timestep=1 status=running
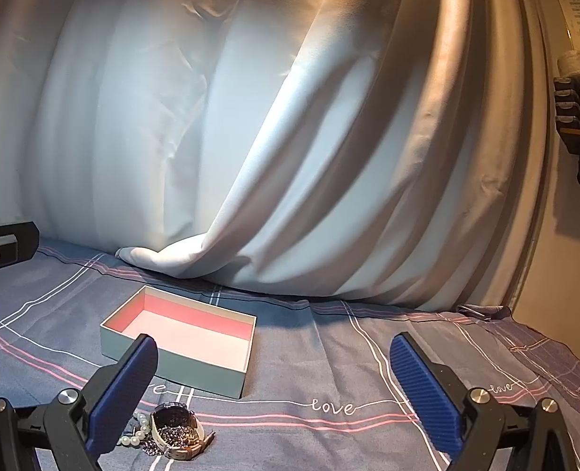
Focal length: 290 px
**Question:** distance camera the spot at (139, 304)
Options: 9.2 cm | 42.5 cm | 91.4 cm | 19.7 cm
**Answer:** 42.5 cm

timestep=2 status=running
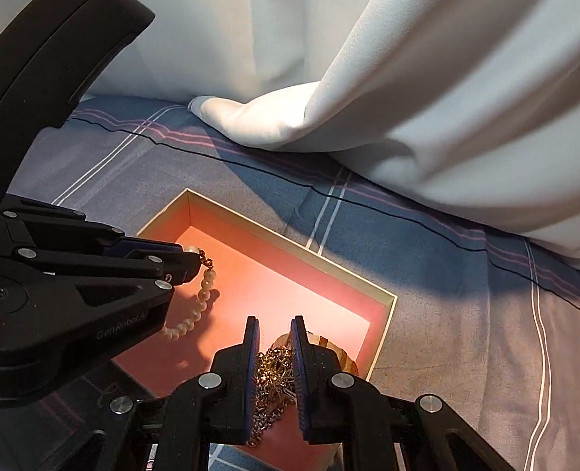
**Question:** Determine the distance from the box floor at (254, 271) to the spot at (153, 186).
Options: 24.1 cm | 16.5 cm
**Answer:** 16.5 cm

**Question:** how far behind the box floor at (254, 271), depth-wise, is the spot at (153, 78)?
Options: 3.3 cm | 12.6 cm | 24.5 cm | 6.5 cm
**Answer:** 12.6 cm

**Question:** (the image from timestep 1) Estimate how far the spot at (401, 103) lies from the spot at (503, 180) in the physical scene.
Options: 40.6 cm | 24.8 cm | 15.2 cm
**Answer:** 40.6 cm

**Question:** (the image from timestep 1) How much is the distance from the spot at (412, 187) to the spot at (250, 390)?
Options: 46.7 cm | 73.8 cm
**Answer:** 46.7 cm

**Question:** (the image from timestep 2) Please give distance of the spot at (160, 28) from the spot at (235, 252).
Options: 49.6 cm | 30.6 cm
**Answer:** 30.6 cm

